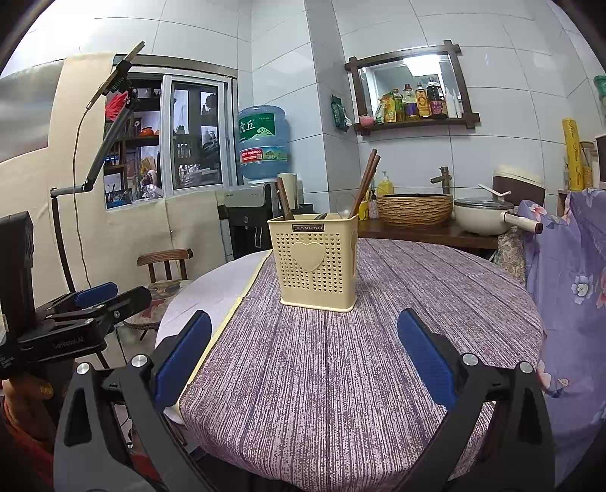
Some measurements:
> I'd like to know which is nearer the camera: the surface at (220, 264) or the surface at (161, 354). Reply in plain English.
Depth-wise, of the surface at (220, 264) and the surface at (161, 354), the nearer is the surface at (161, 354).
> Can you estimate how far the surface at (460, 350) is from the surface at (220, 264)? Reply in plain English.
Straight-line distance, the surface at (220, 264) to the surface at (460, 350): 1188mm.
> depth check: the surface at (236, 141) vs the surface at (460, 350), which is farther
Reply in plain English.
Between the surface at (236, 141) and the surface at (460, 350), the greater distance from the camera belongs to the surface at (236, 141).
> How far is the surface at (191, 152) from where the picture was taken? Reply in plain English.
The surface at (191, 152) appears at a camera distance of 1095mm.
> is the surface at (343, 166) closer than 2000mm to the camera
Yes.
